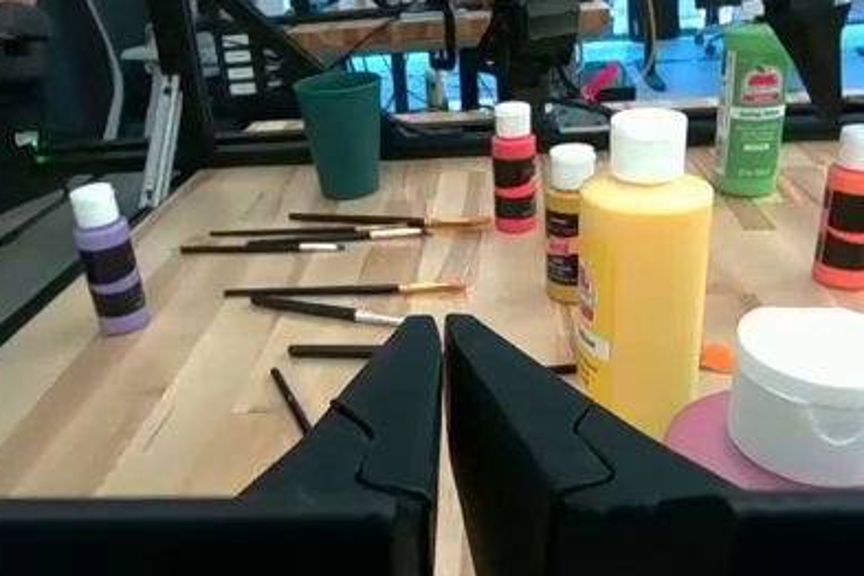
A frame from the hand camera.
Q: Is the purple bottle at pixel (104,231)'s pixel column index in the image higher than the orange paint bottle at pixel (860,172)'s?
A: No.
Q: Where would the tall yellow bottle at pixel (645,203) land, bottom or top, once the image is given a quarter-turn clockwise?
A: Bottom.
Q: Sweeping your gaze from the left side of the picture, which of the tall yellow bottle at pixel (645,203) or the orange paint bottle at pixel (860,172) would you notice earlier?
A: The tall yellow bottle.
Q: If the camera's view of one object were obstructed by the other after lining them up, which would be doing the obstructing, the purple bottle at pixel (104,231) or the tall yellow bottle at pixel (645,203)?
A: The tall yellow bottle.
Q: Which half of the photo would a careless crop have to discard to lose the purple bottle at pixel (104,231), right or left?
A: Left.
